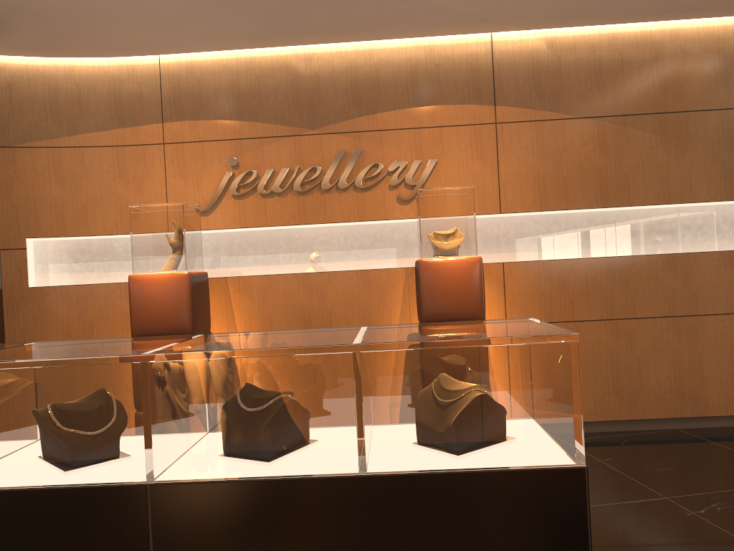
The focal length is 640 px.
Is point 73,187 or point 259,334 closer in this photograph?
point 259,334

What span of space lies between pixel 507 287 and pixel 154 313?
9.10ft

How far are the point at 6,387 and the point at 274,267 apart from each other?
351cm

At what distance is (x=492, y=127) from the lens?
5249 mm

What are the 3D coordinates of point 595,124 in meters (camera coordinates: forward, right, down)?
(5.21, 1.87, -1.24)

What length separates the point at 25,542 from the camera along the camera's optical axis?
1.85 metres

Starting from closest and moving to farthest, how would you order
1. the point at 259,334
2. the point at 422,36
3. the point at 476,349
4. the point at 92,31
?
the point at 476,349
the point at 259,334
the point at 92,31
the point at 422,36

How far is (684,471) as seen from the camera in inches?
166

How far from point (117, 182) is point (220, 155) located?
901 millimetres

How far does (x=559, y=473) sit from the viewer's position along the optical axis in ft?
5.85

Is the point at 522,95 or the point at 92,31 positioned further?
the point at 522,95

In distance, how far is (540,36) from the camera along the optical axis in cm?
523

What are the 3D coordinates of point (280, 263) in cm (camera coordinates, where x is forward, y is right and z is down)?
(533, -72, -10)

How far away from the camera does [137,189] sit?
17.6 feet

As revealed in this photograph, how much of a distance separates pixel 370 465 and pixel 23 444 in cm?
101

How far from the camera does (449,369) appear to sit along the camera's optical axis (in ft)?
5.91

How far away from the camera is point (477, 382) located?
180cm

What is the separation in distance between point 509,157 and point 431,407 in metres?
3.82

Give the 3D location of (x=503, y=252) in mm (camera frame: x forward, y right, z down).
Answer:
(5256, 1129, -193)

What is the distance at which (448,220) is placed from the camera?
14.8 feet

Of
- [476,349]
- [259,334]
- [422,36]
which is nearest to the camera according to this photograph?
[476,349]

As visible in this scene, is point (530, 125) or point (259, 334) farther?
point (530, 125)

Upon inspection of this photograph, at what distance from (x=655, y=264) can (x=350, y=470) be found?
4.21 meters
